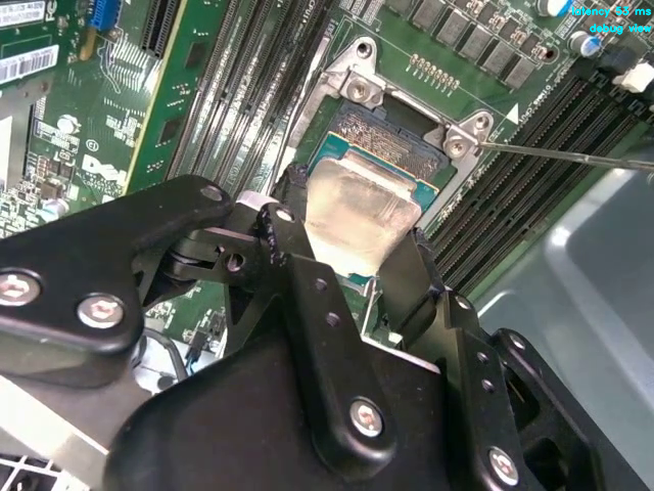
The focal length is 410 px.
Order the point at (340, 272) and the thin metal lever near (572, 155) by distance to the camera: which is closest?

thin metal lever near (572, 155)

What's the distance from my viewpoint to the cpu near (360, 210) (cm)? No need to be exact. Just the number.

14

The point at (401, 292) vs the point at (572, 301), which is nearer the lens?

point at (401, 292)

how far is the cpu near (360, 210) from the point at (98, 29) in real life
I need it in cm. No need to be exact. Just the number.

11

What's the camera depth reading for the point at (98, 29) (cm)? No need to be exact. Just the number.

14

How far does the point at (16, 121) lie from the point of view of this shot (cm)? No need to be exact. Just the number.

16

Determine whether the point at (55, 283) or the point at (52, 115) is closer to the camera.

point at (55, 283)

